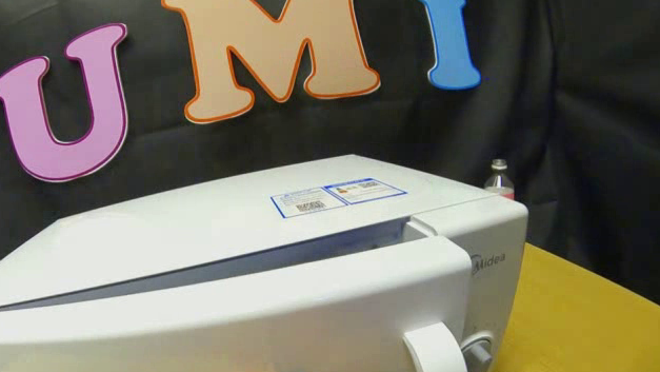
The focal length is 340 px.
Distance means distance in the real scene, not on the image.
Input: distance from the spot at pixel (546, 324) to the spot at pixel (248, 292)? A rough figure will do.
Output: Around 415 millimeters.
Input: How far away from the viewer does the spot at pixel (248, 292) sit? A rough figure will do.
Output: Around 114 millimeters.
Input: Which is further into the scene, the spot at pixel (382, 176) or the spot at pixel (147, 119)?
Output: The spot at pixel (147, 119).
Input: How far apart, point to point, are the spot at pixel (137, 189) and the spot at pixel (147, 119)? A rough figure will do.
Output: Around 134 millimeters.
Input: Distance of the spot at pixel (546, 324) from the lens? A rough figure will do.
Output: Around 337 millimeters.
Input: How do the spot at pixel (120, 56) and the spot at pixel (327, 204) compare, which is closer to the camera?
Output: The spot at pixel (327, 204).
